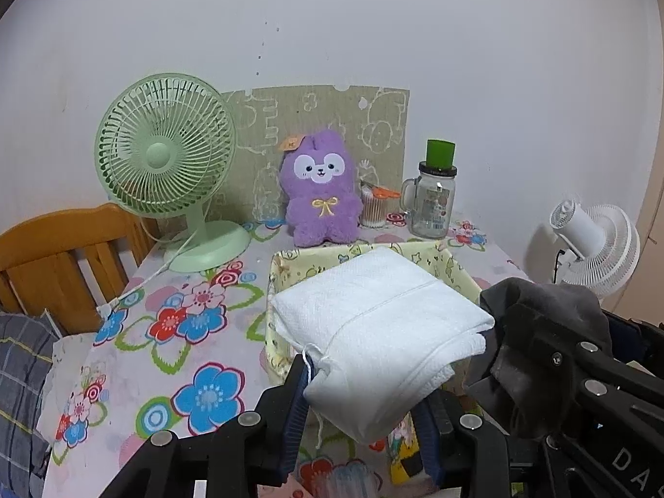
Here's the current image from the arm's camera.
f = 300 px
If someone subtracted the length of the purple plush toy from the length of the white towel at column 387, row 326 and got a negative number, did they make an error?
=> no
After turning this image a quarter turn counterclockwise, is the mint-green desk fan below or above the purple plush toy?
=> below
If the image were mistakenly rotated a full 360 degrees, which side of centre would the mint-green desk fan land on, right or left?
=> left
